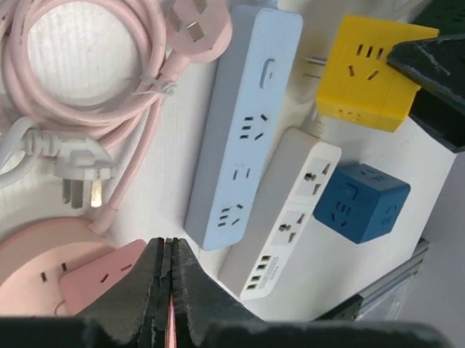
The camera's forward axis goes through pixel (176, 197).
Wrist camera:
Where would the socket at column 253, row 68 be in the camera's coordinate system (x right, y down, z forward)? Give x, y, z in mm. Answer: (48, -80, 248)
